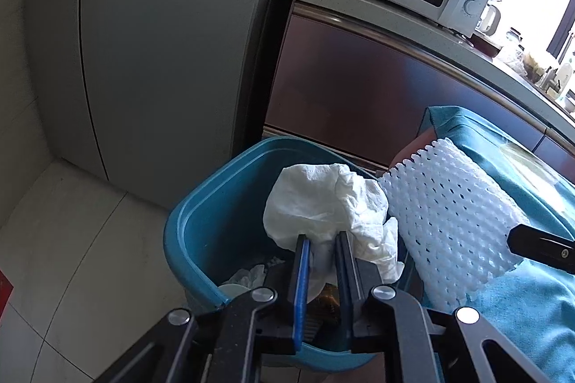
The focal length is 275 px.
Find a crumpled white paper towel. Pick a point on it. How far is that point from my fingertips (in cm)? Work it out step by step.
Where the fingertips would meet: pixel (320, 243), depth ≈ 13.1 cm
Crumpled white paper towel: pixel (326, 204), depth ≈ 12.7 cm
Ahead = object depth − fingertip depth = 12.7 − 13.1 = -0.4 cm
Right of the fingertips ≈ 0.3 cm
Down from the fingertips ≈ -1.9 cm
Straight-line distance = √(ahead² + right² + down²) = √((-0.4)² + 0.3² + (-1.9)²) = 2.0 cm
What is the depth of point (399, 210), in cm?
18.3
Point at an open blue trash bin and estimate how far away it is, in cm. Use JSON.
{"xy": [210, 235], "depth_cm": 24.6}
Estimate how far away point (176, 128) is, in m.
0.60
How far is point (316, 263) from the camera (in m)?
0.12
